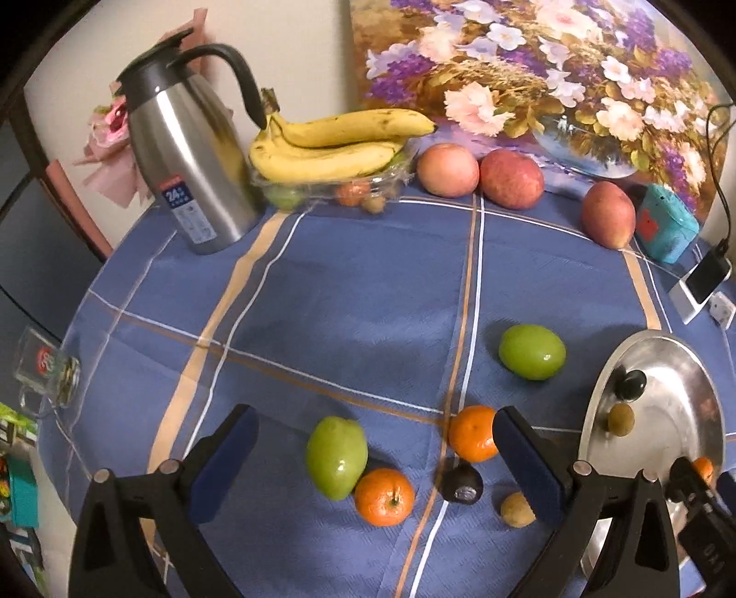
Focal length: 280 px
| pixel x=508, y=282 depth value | 9.0 in. |
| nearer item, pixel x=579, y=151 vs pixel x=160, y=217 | Pixel x=579, y=151. |
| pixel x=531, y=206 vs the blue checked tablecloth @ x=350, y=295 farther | Pixel x=531, y=206. |
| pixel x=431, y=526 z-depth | 5.7 in. |
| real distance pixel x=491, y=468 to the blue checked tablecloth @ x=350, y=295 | 6.9 in. |
